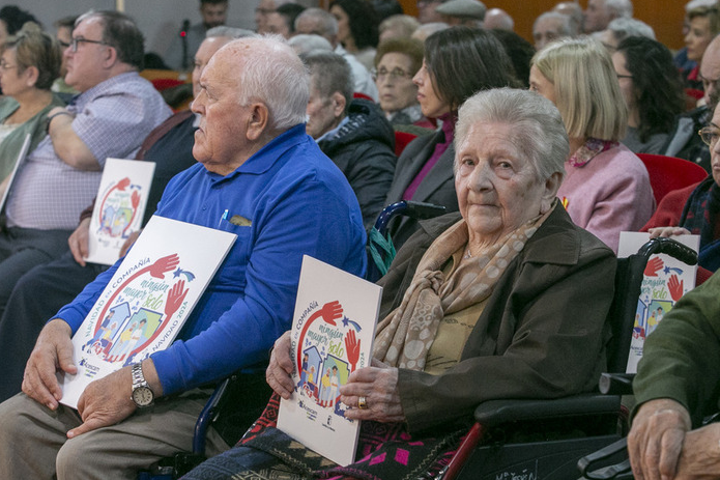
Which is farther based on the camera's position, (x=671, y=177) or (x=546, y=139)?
(x=671, y=177)

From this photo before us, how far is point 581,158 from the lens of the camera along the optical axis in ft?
9.72

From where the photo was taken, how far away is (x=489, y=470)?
177 cm

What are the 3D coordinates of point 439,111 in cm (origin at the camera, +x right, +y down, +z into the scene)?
(23, -37, 332)

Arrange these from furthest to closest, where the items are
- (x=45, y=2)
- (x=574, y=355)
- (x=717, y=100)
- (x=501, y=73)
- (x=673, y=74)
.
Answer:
(x=45, y=2), (x=673, y=74), (x=501, y=73), (x=717, y=100), (x=574, y=355)

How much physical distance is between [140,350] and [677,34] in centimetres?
754

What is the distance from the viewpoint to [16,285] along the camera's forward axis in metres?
3.62

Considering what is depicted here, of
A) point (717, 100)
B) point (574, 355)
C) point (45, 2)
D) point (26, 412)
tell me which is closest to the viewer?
point (574, 355)

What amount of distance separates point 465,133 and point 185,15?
868 centimetres

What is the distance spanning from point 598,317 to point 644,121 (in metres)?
2.26

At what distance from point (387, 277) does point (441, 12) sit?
5.75m

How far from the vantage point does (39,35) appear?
13.7ft

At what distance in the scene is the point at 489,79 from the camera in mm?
3320

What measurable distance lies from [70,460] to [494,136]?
3.20 ft

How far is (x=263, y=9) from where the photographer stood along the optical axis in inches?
345

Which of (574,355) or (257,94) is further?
(257,94)

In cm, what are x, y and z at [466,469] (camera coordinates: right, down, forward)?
(16, 35, 174)

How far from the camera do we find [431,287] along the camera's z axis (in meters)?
2.06

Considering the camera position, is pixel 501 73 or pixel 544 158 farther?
pixel 501 73

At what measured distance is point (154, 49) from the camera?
10.2m

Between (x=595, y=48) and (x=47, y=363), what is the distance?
5.47ft

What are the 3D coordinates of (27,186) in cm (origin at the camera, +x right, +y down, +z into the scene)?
(-116, -19, 393)

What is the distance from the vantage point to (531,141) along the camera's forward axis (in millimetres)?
2036
